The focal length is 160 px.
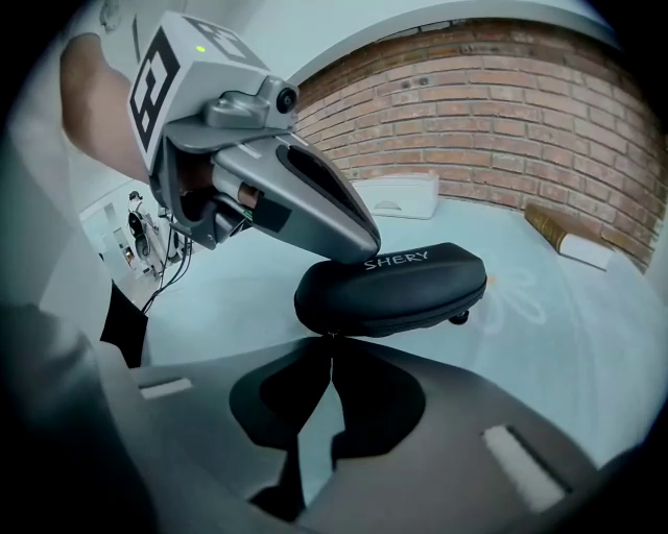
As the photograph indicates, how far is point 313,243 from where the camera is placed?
0.105 meters

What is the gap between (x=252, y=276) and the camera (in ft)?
0.764

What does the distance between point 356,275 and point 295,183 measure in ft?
0.242

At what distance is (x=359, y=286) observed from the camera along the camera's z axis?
9.4 centimetres

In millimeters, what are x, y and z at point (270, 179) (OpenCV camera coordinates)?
(-36, -47, 79)

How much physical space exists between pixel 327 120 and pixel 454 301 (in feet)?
3.192

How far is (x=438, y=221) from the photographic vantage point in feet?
1.010

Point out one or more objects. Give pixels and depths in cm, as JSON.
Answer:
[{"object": "case", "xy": [402, 286], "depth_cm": 9.4}]

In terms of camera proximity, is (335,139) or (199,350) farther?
(335,139)

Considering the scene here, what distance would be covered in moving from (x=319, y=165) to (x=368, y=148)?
686 mm

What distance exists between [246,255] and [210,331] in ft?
0.626

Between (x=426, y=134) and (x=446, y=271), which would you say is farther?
(x=426, y=134)

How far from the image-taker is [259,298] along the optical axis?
0.187 meters

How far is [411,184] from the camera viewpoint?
299 millimetres

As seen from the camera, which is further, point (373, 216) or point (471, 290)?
point (373, 216)

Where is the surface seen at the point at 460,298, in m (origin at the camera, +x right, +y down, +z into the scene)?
(0.090, 0.026, 0.094)

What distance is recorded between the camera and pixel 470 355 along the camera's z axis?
0.089m

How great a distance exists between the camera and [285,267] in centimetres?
24.2
